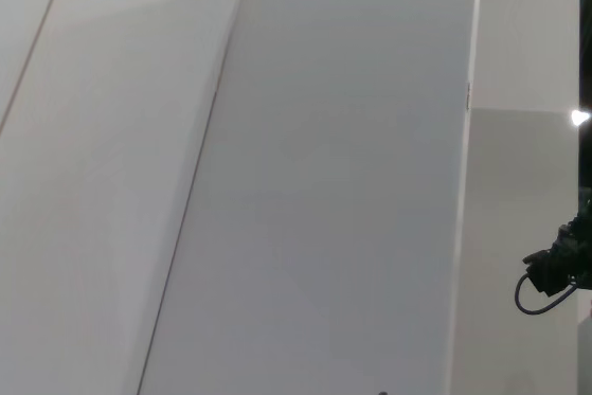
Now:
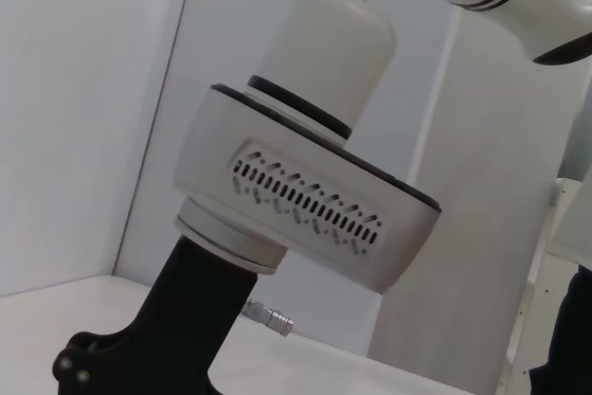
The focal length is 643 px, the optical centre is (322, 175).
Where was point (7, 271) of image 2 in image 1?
out of view
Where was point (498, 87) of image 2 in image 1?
[491, 358]
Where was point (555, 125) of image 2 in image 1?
[560, 394]
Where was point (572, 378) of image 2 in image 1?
out of view
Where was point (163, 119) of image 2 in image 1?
out of view
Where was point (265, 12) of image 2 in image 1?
[248, 314]
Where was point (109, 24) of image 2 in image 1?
[74, 352]
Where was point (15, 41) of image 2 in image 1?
out of view
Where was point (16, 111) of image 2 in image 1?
out of view
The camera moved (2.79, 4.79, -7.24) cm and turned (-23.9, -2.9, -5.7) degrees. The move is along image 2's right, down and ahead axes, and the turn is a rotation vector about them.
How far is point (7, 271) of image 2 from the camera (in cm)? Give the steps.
Match in image 1: out of view, so can't triangulate
Depth ≈ 71.9 cm
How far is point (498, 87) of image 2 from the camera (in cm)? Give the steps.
Match in image 1: (491, 358)
Lens distortion: small
Corrected for the turn = (491, 358) rotated by (23.9, 2.9, 5.7) degrees = (515, 103)
Disparity in x = 515 - 498 = 17 px
Pixels from centre = 515 - 322 = 193 px
Depth = (focal length × move right - pixels from centre × move ahead) / disparity = (643 × 2.79 - 193 × (-7.24)) / 17 = (1793.97 - (-1397.32)) / 17 = 3191.29 / 17 = 187.7 cm
